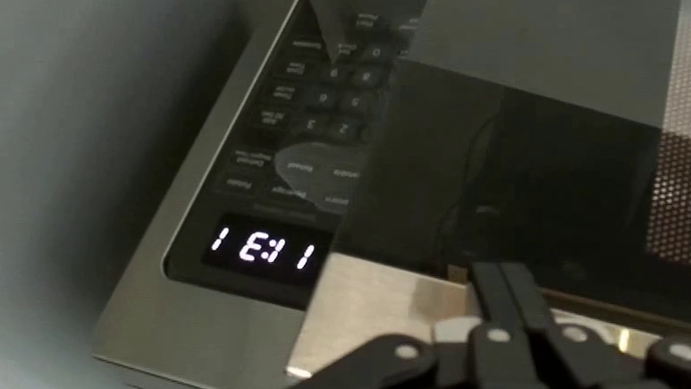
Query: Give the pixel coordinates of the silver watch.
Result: I don't see a silver watch.
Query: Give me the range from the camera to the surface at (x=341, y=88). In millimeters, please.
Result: The depth is 308 millimeters.
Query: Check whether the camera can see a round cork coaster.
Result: No.
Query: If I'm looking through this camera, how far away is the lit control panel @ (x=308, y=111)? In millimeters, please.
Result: Its depth is about 304 millimeters.
